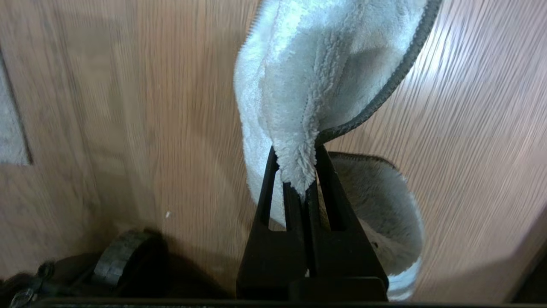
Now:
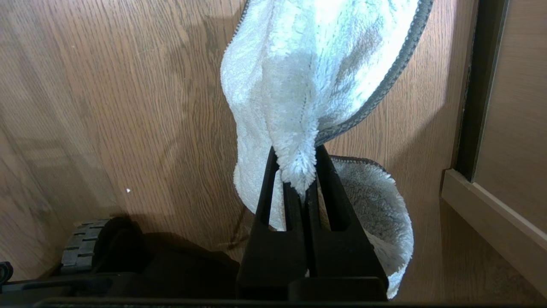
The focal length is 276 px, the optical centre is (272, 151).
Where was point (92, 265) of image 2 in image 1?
[118, 284]
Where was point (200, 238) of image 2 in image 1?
[217, 274]
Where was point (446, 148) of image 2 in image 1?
[490, 292]
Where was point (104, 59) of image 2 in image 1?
[182, 105]
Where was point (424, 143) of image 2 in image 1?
[468, 280]
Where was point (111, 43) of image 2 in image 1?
[192, 94]
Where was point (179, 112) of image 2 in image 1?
[234, 170]
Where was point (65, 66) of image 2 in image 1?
[146, 100]
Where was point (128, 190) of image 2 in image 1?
[168, 214]
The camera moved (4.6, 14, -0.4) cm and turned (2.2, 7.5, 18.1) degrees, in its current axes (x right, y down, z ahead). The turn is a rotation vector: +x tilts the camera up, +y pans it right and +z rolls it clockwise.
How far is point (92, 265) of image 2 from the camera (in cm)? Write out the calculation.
Same point in image 1: (118, 284)
Lens distortion: small
Without the rotation = (118, 284) rotated by (-2.2, -7.5, -18.1) degrees = (121, 360)
Shift in y = 360 - 265 = 95 px
Pixels from centre = 360 - 151 = 209 px
Depth = (focal length * move down - pixels from centre * move ahead) / shift = (276 * 14 - 209 * (-0.4)) / 95 = (3864 - (-83.6)) / 95 = 3947.6 / 95 = 41.6 cm
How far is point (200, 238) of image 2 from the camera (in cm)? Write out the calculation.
Same point in image 1: (217, 274)
Lens distortion: small
Without the rotation = (217, 274) rotated by (-2.2, -7.5, -18.1) degrees = (223, 308)
Shift in y = 308 - 238 = 70 px
Pixels from centre = 308 - 151 = 157 px
Depth = (focal length * move down - pixels from centre * move ahead) / shift = (276 * 14 - 157 * (-0.4)) / 70 = (3864 - (-62.8)) / 70 = 3926.8 / 70 = 56.1 cm
